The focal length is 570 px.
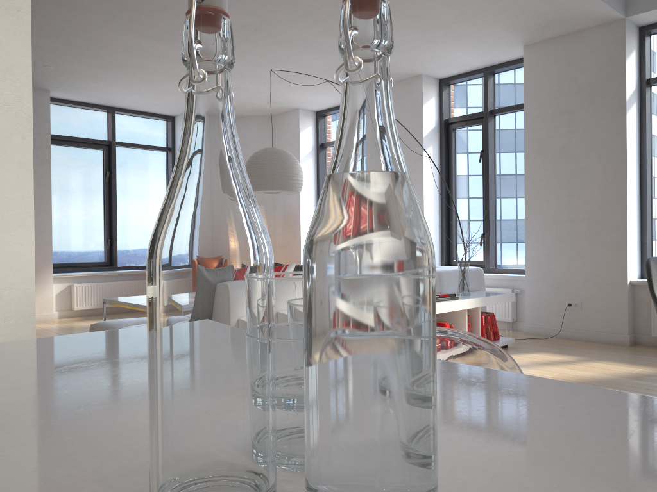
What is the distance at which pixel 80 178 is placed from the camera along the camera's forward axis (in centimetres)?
812

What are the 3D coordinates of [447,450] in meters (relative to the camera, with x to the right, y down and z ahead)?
(0.08, 0.13, 0.37)

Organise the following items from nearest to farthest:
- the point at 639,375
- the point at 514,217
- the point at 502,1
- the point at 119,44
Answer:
the point at 639,375 → the point at 502,1 → the point at 119,44 → the point at 514,217

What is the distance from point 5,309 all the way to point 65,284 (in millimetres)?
6492

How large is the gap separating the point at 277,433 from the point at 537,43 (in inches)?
246

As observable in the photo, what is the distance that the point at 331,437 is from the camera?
0.25 metres

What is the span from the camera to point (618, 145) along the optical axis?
524cm

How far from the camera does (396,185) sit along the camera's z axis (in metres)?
0.26

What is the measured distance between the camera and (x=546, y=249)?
5.76 m

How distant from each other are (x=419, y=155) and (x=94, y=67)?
12.8 feet

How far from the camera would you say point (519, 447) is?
38 cm

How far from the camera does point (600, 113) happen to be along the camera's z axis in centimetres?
536

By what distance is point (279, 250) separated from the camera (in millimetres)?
8935

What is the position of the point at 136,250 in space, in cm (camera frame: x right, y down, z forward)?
(-292, 6, 868)

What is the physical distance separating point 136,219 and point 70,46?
335 centimetres

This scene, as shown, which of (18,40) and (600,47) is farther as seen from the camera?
(600,47)

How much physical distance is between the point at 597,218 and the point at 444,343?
505 cm

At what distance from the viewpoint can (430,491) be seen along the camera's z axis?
261mm

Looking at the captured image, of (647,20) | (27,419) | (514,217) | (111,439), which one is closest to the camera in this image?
(111,439)

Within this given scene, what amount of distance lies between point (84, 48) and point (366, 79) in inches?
252

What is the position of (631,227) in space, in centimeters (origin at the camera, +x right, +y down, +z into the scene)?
(279, -17, 525)

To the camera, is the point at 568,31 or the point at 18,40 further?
the point at 568,31

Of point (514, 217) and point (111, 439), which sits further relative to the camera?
point (514, 217)
